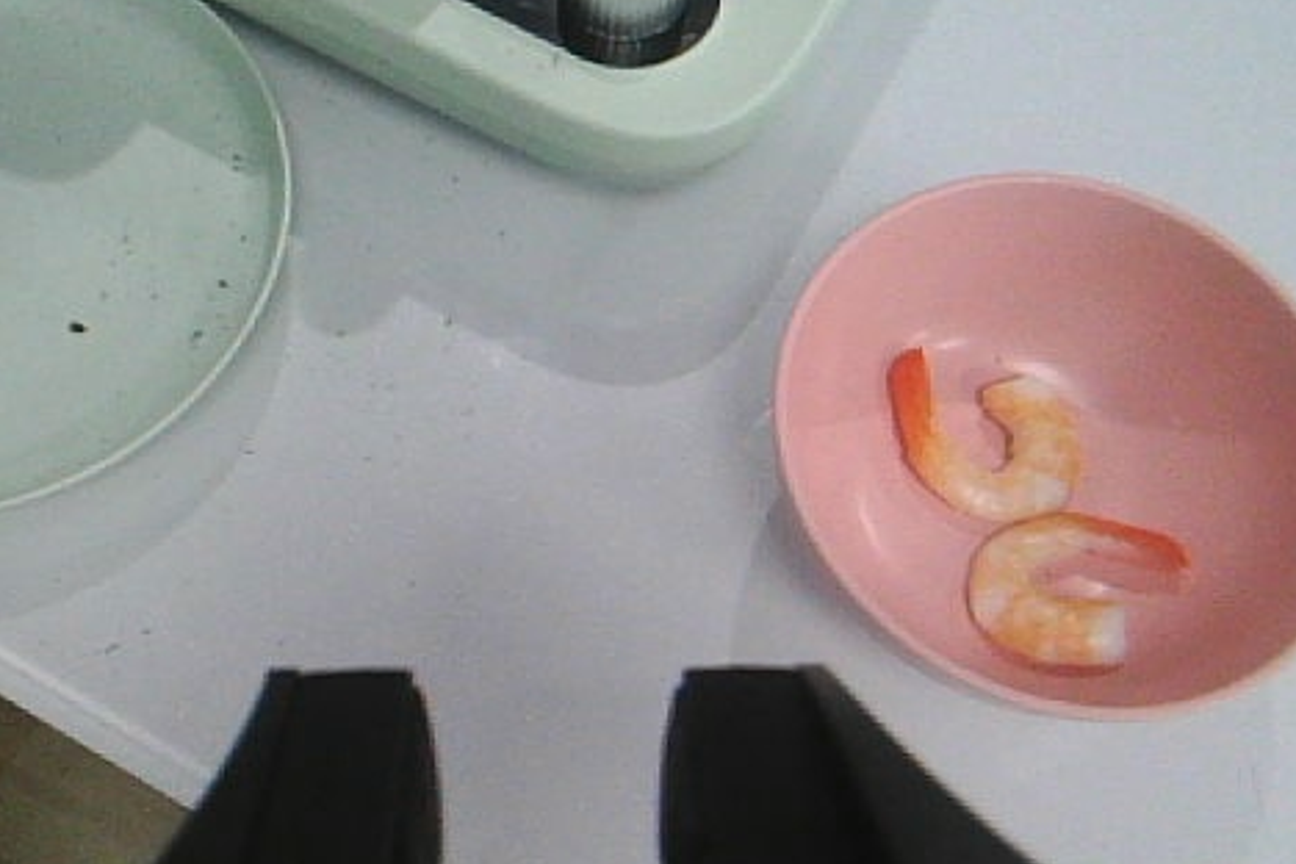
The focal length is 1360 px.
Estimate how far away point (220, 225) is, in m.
0.392
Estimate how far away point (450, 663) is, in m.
0.349
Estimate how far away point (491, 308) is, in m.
0.389
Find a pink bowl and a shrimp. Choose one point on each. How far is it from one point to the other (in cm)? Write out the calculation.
Pink bowl: pixel (1219, 433), depth ≈ 34.7 cm
Shrimp: pixel (1045, 627), depth ≈ 33.7 cm
Gap in the image plane ≈ 6.7 cm
Depth gap = 34.7 - 33.7 = 1.0 cm
Total distance = √(gap in the image plane² + depth gap²) = √(6.7² + 1.0²) = 6.8 cm
